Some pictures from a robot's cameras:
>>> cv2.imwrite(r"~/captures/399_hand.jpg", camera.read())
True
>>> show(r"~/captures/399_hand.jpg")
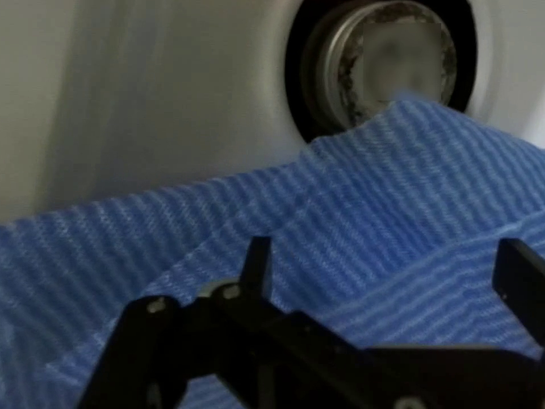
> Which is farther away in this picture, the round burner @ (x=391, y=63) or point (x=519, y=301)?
round burner @ (x=391, y=63)
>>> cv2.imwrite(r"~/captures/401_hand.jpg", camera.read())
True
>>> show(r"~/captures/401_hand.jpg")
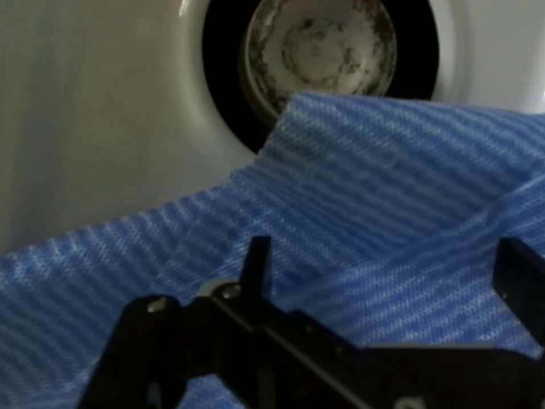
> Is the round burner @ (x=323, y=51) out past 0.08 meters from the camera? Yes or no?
yes
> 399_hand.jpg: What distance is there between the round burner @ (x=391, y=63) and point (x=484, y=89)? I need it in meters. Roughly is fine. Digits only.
0.06
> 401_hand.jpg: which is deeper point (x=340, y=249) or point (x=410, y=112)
point (x=340, y=249)
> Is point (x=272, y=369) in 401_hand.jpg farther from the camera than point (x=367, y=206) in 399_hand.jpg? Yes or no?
no
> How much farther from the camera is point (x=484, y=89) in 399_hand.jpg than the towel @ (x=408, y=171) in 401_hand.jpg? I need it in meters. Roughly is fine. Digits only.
0.06
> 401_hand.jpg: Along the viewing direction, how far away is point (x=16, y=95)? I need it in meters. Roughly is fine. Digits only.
0.16
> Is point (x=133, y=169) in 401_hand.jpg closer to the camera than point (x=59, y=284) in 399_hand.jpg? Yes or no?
no
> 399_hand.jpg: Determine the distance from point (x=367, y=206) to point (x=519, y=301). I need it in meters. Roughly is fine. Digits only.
0.07
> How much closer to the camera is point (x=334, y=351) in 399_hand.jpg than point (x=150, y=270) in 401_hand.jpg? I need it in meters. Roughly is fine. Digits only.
0.07
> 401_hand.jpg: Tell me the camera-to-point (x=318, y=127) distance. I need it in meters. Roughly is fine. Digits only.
0.14
